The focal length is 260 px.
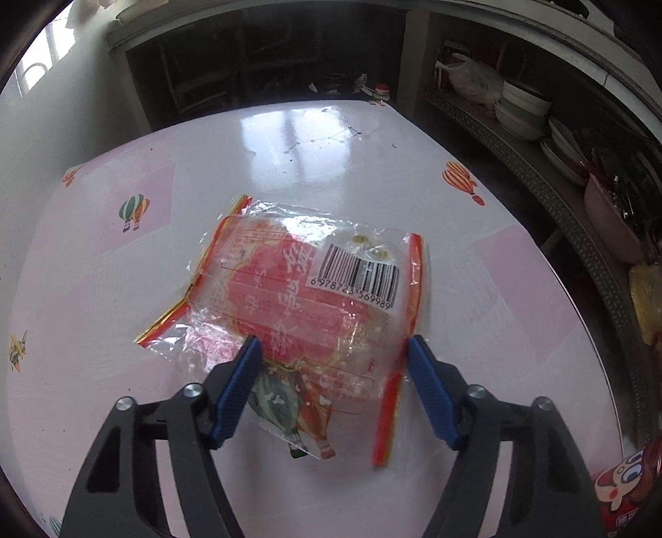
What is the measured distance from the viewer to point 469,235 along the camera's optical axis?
15.4 cm

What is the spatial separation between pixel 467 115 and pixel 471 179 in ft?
1.89

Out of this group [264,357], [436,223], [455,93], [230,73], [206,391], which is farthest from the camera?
[230,73]

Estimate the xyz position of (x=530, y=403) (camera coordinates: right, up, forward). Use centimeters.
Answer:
(11.1, -6.9, 9.7)

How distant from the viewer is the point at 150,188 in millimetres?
180

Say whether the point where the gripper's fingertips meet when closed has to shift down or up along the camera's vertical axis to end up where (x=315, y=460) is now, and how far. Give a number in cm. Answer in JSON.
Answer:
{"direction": "down", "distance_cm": 4.4}

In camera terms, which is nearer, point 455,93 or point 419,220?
point 419,220

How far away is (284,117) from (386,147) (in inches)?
4.74

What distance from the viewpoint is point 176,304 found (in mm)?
126

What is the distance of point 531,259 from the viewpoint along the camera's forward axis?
0.15 metres

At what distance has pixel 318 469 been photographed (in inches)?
3.48

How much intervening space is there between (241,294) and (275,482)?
0.302 feet

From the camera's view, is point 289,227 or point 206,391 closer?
point 206,391

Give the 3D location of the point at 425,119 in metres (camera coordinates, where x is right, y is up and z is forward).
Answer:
(0.333, 0.566, 0.730)

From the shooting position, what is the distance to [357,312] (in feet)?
0.37

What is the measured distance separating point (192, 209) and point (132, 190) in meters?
0.10

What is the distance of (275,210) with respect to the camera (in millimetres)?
159

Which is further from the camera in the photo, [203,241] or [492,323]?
[203,241]

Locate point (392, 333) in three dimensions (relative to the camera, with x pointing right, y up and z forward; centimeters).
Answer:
(2.8, -2.5, 11.3)

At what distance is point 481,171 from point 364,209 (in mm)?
966

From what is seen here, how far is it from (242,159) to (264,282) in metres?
0.13

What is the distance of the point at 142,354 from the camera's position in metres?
0.11

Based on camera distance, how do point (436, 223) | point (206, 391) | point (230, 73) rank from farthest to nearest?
point (230, 73) → point (436, 223) → point (206, 391)

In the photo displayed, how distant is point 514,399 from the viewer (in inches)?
3.93

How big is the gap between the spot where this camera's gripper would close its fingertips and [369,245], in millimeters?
57

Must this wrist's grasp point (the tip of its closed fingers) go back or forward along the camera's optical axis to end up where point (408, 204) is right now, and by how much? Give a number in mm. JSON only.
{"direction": "forward", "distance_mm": 35}

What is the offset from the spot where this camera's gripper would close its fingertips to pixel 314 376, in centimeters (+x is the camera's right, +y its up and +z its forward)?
(-0.7, -0.7, -2.6)
